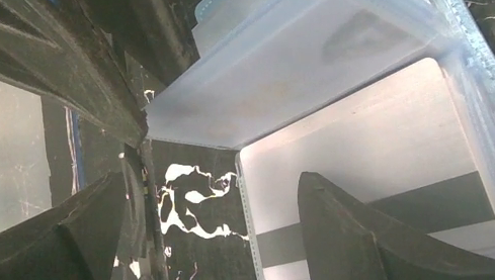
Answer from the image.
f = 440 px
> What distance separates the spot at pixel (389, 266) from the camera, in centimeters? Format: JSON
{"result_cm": 7.6}
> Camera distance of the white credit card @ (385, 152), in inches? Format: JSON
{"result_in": 5.3}
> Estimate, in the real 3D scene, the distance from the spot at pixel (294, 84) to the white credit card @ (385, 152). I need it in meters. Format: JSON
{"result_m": 0.034}
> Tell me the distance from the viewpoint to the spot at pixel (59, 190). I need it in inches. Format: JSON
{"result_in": 13.8}
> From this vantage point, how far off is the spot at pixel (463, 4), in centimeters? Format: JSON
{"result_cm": 13.1}
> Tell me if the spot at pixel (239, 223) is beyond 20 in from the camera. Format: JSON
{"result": false}
